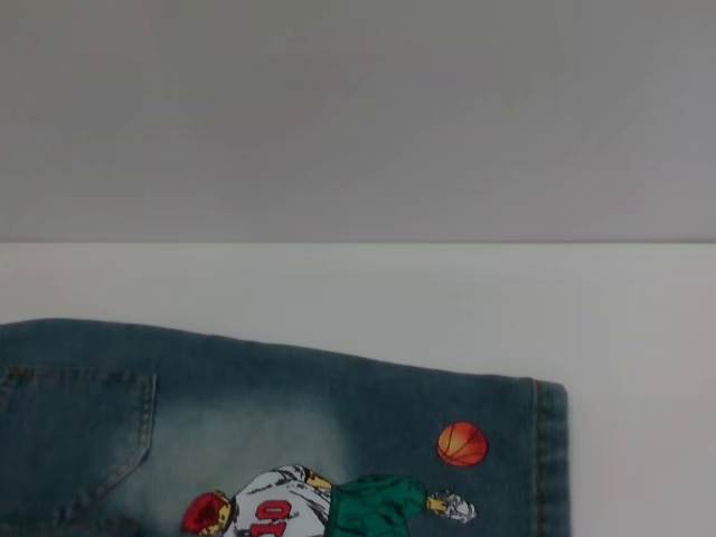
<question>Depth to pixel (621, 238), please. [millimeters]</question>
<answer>480 millimeters</answer>
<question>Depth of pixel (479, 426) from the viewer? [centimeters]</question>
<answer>38.7 centimeters</answer>
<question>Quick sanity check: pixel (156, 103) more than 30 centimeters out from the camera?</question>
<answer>Yep</answer>
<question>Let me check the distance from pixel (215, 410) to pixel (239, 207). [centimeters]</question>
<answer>16.8 centimeters</answer>
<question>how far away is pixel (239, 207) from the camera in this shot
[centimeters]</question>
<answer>52.8 centimeters</answer>
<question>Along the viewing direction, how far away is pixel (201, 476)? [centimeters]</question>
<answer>39.8 centimeters</answer>
